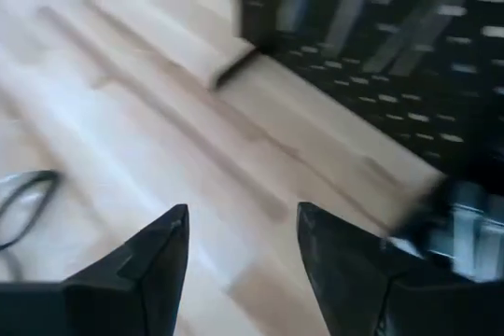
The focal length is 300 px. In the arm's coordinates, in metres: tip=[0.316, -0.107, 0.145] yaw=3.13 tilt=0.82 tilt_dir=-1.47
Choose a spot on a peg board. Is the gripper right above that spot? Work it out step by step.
Peg board: at (401, 66)
Where the gripper would land: (249, 270)
Offset right in the picture ≈ 0.113 m
Offset up in the picture ≈ 0.122 m
Picture right, in the arm's axes = (cos(yaw), sin(yaw)) = (cos(3.13), sin(3.13)) = (-1.000, 0.012)
Picture up, in the arm's axes = (-sin(yaw), cos(yaw)) = (-0.012, -1.000)
Move = offset right · picture right + offset up · picture up = 0.113 · (-1.000, 0.012) + 0.122 · (-0.012, -1.000) = (-0.114, -0.121) m
New position = tip + move = (0.316, -0.107) + (-0.114, -0.121) = (0.202, -0.228) m
Distance to move = √((-0.114)² + (-0.121)²) = 0.166 m
Lined up (within 0.02 m)? 0.166 ≥ 0.02, so no
